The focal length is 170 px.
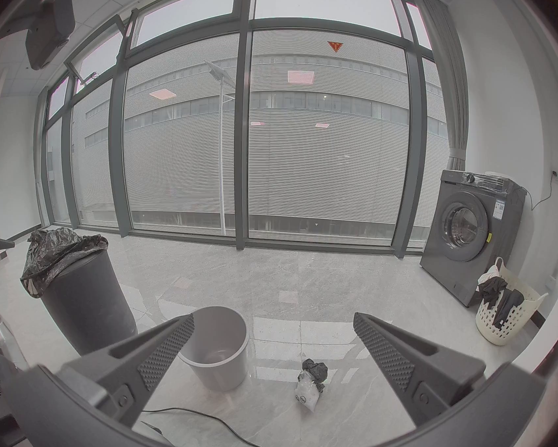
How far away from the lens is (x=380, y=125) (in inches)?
47.58

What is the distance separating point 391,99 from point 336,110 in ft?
1.761

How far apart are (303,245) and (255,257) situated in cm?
44.2

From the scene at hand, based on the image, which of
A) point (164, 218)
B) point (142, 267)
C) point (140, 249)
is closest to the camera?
point (142, 267)

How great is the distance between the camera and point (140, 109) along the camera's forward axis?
4.003ft

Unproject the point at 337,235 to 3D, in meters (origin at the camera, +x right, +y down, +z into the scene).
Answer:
(0.539, 0.106, 1.524)

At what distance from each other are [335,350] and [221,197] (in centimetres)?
138.6

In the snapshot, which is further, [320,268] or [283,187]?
[283,187]

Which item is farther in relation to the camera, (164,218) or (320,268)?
(164,218)

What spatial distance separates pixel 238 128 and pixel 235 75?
0.514 meters

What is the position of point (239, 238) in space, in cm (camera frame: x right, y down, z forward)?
(-33.8, 13.3, 144.8)

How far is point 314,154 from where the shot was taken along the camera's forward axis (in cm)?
131.7

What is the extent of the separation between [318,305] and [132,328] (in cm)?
91.4

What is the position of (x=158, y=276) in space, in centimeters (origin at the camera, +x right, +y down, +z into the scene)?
(-82.8, 36.1, 97.8)

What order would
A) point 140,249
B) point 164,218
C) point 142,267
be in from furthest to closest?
point 164,218 > point 140,249 > point 142,267

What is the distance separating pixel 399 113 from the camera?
1156mm

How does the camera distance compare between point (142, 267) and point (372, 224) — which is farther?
point (372, 224)

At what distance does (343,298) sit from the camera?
2.991ft

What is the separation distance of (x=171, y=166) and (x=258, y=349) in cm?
163.9

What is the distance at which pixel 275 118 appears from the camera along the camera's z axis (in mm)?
1242

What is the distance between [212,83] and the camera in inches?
45.61

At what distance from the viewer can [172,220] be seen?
1577 millimetres

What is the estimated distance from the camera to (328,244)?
151.2cm
